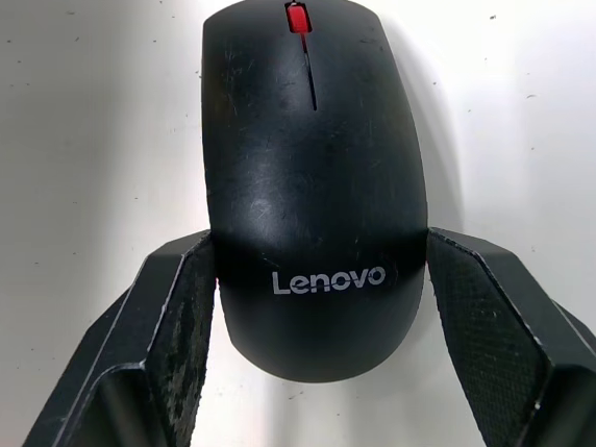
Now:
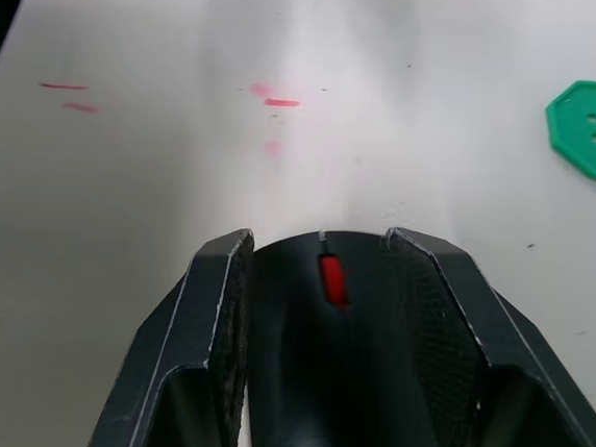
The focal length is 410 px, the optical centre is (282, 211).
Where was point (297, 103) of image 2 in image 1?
out of view
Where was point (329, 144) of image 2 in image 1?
out of view
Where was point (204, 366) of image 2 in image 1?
on the gripper
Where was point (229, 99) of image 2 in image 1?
out of view
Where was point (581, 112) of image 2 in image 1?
out of view
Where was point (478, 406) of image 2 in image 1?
on the gripper
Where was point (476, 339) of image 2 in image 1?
on the gripper
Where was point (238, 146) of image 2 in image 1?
out of view
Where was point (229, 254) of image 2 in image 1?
on the gripper
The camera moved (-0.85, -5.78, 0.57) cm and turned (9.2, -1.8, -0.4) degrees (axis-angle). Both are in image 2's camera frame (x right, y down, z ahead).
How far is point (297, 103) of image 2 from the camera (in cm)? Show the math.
In image 1: out of view, so can't triangulate
Depth by eye: about 16.9 cm
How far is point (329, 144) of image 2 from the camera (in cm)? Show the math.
In image 1: out of view, so can't triangulate
Depth by eye: about 16.2 cm
